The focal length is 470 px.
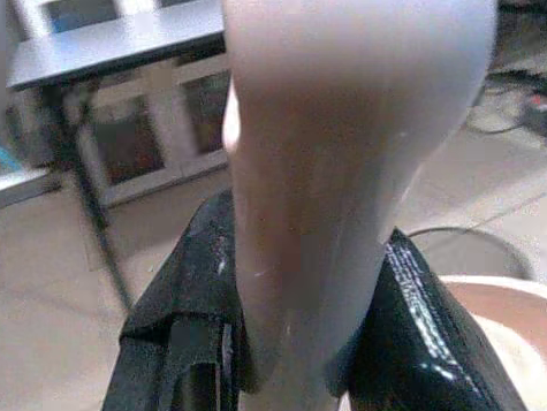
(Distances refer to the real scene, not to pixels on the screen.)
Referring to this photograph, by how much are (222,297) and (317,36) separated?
0.04 m

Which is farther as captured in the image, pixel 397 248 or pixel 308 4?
pixel 397 248

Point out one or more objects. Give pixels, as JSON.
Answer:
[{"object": "broom handle", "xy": [337, 134]}]

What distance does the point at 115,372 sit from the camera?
0.06 m

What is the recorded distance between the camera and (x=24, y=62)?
970mm

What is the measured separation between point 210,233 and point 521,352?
1.886 feet

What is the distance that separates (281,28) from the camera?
0.05m

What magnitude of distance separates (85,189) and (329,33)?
3.127ft

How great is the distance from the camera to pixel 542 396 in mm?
515

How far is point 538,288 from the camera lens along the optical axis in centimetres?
53.3

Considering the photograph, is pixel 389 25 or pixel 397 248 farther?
pixel 397 248

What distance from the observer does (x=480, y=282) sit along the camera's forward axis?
559 millimetres

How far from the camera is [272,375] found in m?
0.07

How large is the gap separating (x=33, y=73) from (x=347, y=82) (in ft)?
3.28

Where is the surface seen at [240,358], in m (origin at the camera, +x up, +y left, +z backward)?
(-0.022, 0.005, -0.068)

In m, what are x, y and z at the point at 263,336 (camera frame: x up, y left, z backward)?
(-0.019, 0.002, -0.068)

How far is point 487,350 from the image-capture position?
69mm
